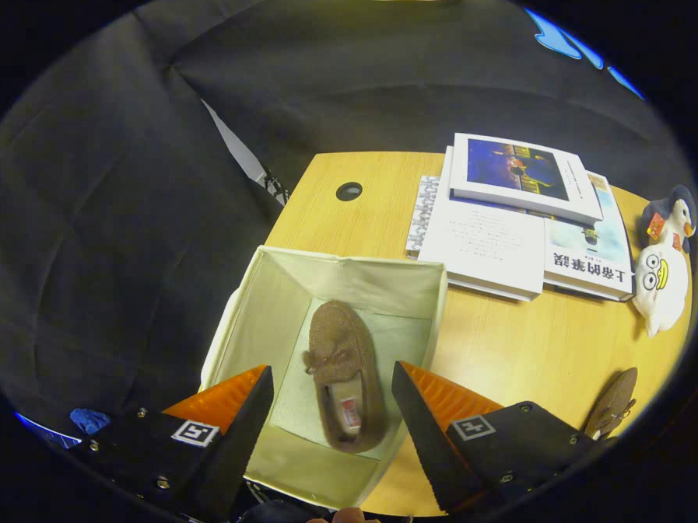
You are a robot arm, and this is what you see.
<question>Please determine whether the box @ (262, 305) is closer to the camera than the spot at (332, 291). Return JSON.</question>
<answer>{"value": true}</answer>
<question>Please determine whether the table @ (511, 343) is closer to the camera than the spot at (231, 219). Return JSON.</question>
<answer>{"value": true}</answer>
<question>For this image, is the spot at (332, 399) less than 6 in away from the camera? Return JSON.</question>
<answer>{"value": false}</answer>
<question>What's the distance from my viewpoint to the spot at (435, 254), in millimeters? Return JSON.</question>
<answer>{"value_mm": 316}</answer>
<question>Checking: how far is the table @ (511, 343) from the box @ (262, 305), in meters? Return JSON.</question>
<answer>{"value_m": 0.337}</answer>
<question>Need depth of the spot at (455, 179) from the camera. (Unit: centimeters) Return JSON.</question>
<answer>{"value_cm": 33.1}</answer>
